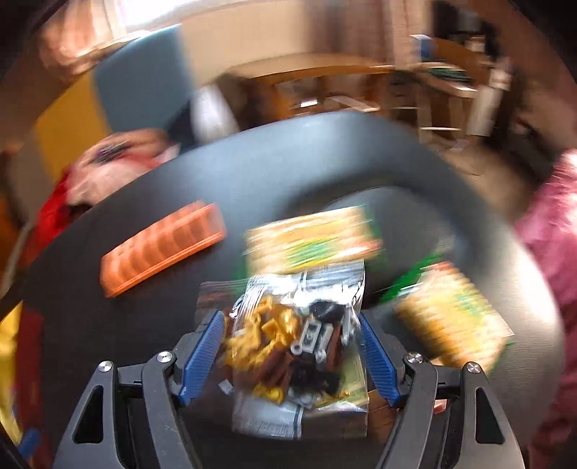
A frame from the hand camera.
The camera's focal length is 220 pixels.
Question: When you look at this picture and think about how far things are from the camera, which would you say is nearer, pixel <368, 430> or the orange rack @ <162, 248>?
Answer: pixel <368, 430>

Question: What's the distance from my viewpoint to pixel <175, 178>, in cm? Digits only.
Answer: 28.1

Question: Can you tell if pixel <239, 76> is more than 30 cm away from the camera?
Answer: Yes.

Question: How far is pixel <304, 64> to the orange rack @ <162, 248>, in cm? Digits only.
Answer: 75.9

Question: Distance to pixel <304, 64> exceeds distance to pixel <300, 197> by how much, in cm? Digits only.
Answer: 33.0

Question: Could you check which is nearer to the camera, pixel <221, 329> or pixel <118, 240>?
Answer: pixel <221, 329>

